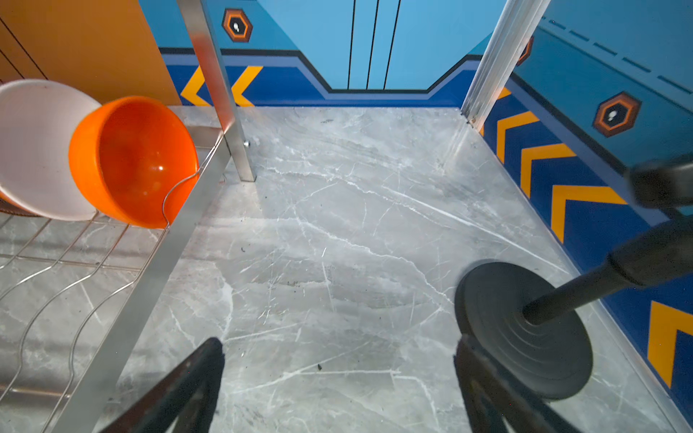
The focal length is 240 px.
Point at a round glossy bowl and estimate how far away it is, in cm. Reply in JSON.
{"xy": [133, 154], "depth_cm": 25.1}
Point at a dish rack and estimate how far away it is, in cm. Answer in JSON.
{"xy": [85, 274], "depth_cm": 24.7}
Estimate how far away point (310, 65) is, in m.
0.44
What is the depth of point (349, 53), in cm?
43.6
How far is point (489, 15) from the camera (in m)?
0.41
